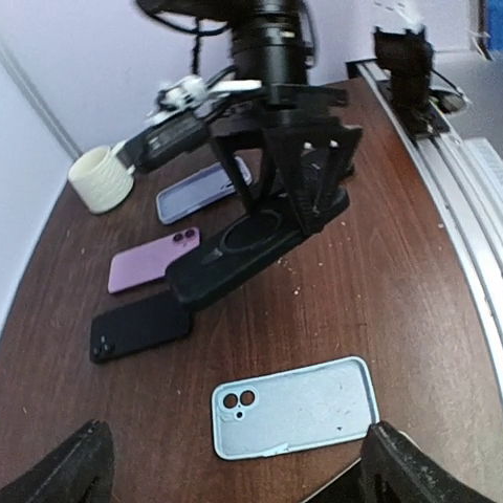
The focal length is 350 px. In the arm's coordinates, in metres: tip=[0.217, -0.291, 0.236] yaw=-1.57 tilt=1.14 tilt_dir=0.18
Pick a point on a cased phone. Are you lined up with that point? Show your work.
Cased phone: at (316, 406)
Where the gripper would land, going straight down: (329, 480)
Offset right in the picture ≈ -0.007 m
Offset up in the picture ≈ 0.070 m
Picture right, in the arm's axes = (cos(yaw), sin(yaw)) = (cos(-1.57), sin(-1.57)) = (0.001, -1.000)
Picture up, in the arm's axes = (-sin(yaw), cos(yaw)) = (1.000, 0.001)
Move = offset right × picture right + offset up × picture up = -0.007 × (0.001, -1.000) + 0.070 × (1.000, 0.001) = (0.070, 0.007) m
Target = tip + move = (0.217, -0.291) + (0.070, 0.007) = (0.287, -0.284) m
Distance to move = √(0.070² + 0.007²) = 0.070 m
Lined up (within 0.02 m)? 0.070 ≥ 0.02, so no
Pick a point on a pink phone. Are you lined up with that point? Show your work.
Pink phone: at (143, 264)
Where the gripper would land, going straight down: (329, 480)
Offset right in the picture ≈ -0.221 m
Offset up in the picture ≈ 0.284 m
Picture right, in the arm's axes = (cos(yaw), sin(yaw)) = (cos(-1.57), sin(-1.57)) = (0.001, -1.000)
Picture up, in the arm's axes = (-sin(yaw), cos(yaw)) = (1.000, 0.001)
Move = offset right × picture right + offset up × picture up = -0.221 × (0.001, -1.000) + 0.284 × (1.000, 0.001) = (0.284, 0.221) m
Target = tip + move = (0.217, -0.291) + (0.284, 0.221) = (0.501, -0.070) m
Distance to move = √(0.284² + 0.221²) = 0.360 m
Lined up (within 0.02 m)? 0.360 ≥ 0.02, so no
